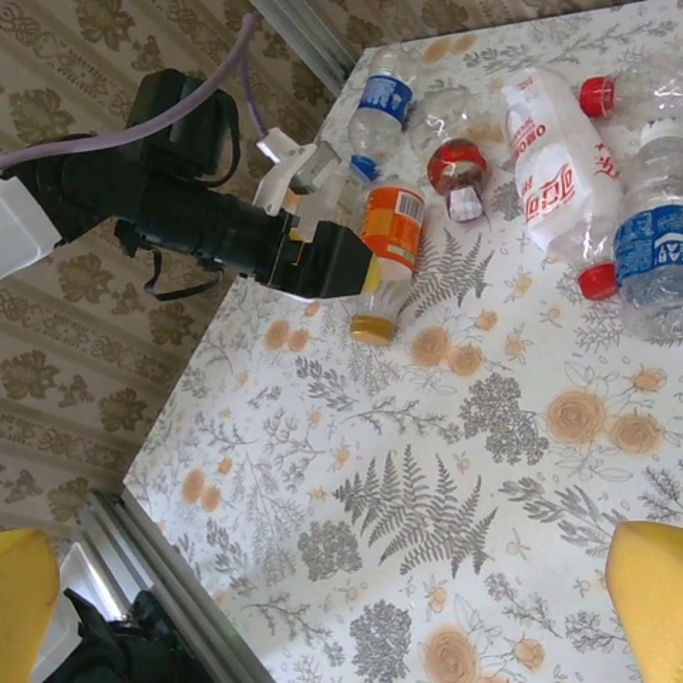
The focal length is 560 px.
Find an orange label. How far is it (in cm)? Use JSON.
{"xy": [393, 224], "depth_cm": 53.0}
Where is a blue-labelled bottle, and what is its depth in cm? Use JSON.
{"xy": [670, 276], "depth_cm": 33.9}
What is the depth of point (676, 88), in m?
0.418
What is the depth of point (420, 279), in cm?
55.3
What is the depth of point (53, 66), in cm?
63.0
